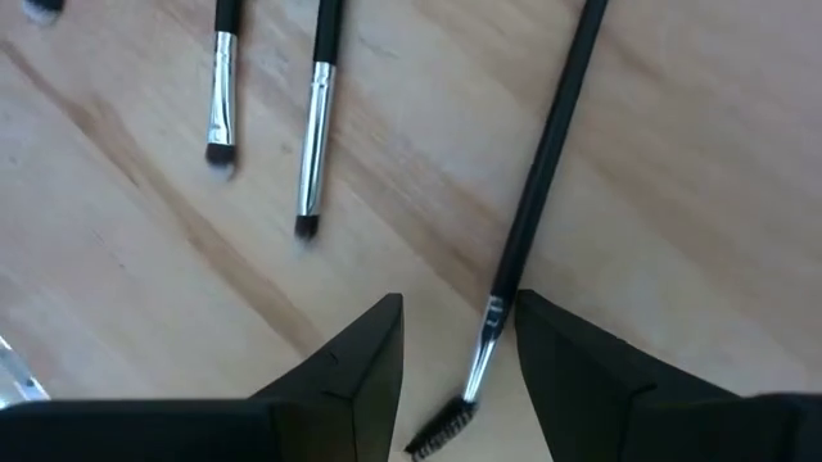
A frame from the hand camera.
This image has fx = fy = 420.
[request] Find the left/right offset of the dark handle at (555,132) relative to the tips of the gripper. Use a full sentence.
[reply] In the left-right direction, the dark handle at (555,132) is displaced from the claw by 0.021m to the right.
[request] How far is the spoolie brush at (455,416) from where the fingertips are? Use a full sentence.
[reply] The spoolie brush at (455,416) is located 0.028m from the end effector's fingertips.
